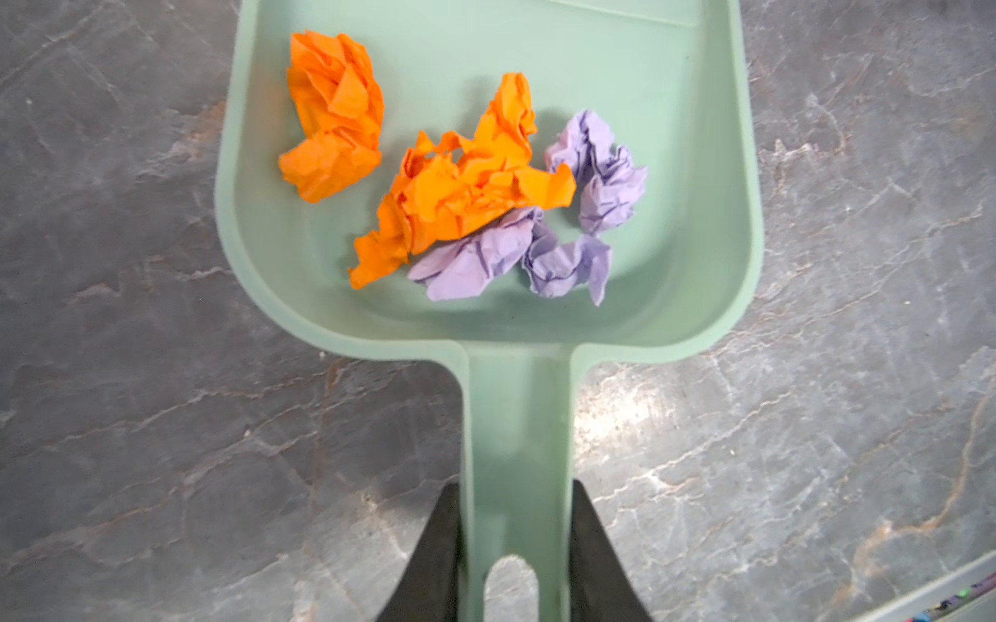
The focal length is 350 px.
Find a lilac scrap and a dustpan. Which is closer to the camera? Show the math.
Lilac scrap: at (458, 268), depth ≈ 11.0 cm
Dustpan: at (645, 61), depth ≈ 13.2 cm
Compare the depths: 11.0 < 13.2
Closer: lilac scrap
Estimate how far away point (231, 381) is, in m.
0.118
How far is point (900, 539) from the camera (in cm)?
16.1
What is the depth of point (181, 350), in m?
0.116
